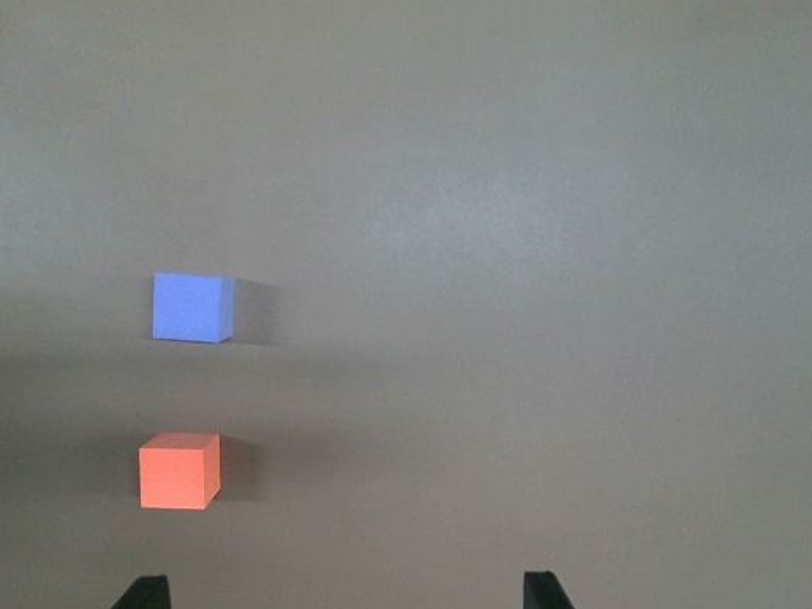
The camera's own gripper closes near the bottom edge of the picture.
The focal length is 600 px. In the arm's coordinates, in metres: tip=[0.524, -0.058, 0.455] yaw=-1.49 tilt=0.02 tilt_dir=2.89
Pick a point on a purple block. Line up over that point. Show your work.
Purple block: at (194, 306)
Going straight down, the gripper lands at: (375, 362)
Gap right in the picture: about -0.163 m
Gap up in the picture: about 0.062 m
Picture right, in the arm's axes = (cos(yaw), sin(yaw)) = (cos(-1.49), sin(-1.49)) = (0.081, -0.997)
Picture up, in the arm's axes = (-sin(yaw), cos(yaw)) = (0.997, 0.081)
Move = gap right * picture right + gap up * picture up = -0.163 * (0.081, -0.997) + 0.062 * (0.997, 0.081) = (0.049, 0.168) m
Target = tip + move = (0.524, -0.058) + (0.049, 0.168) = (0.573, 0.110) m
Distance to move = sqrt(0.049^2 + 0.168^2) = 0.175 m
Lined up already (within 0.02 m)? 0.175 >= 0.02, so no
